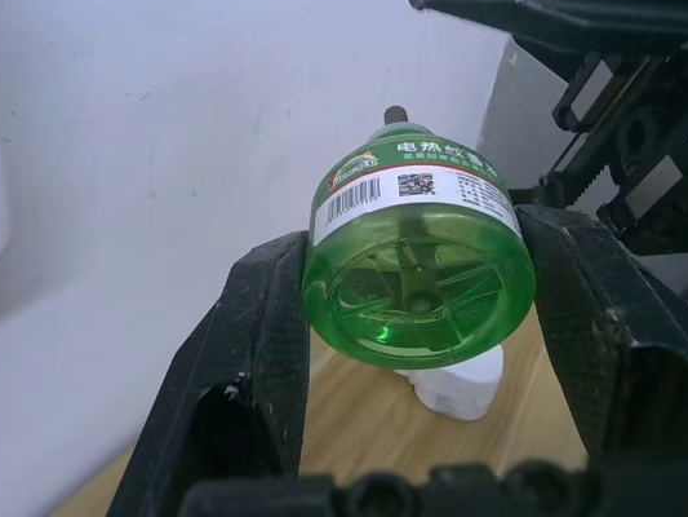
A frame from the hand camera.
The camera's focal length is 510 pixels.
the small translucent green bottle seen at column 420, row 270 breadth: 0.05 m
